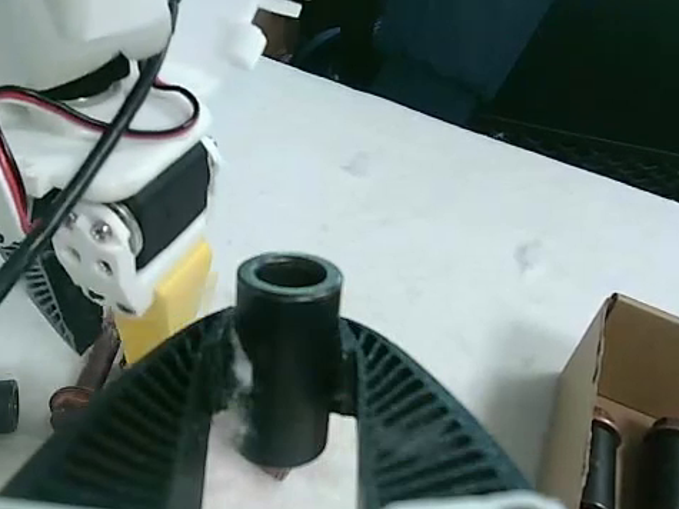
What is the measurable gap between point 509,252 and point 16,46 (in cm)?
32.2

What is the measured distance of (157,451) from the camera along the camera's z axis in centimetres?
9.2

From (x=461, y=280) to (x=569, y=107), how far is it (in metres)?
0.45

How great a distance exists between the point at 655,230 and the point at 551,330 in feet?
0.52

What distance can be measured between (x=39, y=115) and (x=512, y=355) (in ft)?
0.85

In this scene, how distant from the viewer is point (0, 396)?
0.25 metres

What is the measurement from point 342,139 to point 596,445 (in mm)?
273

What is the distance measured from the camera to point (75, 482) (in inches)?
3.29

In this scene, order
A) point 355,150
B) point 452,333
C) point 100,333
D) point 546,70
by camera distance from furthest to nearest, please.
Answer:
point 546,70
point 355,150
point 452,333
point 100,333

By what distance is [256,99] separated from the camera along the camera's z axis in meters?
0.50

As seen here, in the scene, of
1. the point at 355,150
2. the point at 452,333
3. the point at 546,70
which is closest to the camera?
the point at 452,333

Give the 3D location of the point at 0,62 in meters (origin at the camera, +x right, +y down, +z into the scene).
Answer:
(-0.090, -0.051, 0.165)

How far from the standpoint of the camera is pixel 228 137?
1.487 feet

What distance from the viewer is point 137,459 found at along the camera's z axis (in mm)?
89

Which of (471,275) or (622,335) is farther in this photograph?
(471,275)

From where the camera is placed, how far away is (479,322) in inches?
14.15

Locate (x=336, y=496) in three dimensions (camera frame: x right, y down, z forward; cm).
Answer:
(-0.1, 10.1, 27.4)

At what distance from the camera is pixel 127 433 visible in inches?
3.70

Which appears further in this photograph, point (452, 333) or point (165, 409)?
point (452, 333)

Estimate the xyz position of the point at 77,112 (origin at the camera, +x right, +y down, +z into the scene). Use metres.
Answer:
(-0.073, -0.040, 0.177)

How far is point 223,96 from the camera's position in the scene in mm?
500

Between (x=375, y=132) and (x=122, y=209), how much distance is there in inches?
13.06
